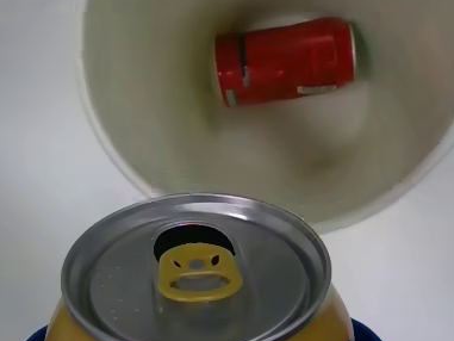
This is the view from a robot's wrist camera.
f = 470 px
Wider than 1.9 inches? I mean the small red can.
yes
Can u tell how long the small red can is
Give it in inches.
roughly 5.3 inches
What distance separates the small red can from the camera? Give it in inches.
roughly 15.7 inches
